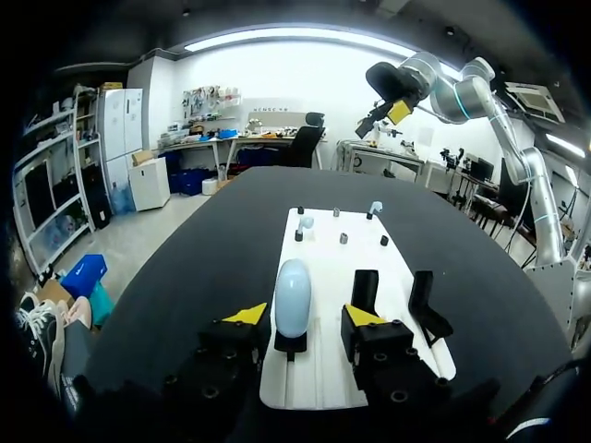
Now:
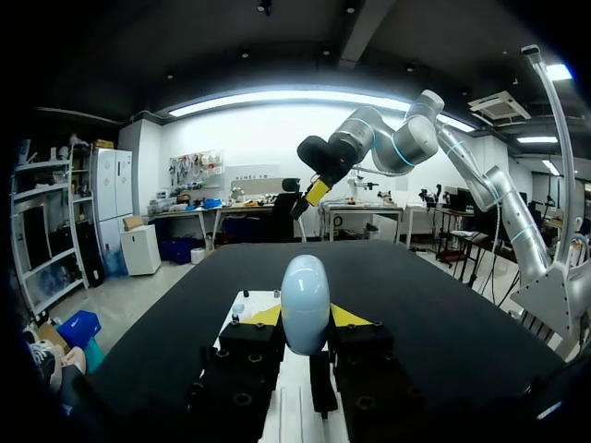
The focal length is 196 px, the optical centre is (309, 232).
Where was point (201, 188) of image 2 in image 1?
[216, 119]
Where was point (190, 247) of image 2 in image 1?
[202, 178]
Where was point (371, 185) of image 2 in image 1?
[395, 133]
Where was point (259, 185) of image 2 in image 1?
[279, 117]
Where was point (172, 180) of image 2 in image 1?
[185, 113]
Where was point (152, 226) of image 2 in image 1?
[163, 159]
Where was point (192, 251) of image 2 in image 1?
[203, 182]
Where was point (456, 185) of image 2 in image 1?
[478, 154]
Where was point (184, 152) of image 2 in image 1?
[199, 85]
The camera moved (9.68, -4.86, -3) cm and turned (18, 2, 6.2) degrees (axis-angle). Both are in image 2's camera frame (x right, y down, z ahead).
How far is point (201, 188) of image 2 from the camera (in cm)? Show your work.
Match in image 1: (216, 119)
Lens distortion: too large to triangulate
Depth by eye ~ 292.3 cm
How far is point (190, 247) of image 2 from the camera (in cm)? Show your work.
Match in image 1: (202, 178)
Lens distortion: too large to triangulate
Depth by eye ~ 245.9 cm
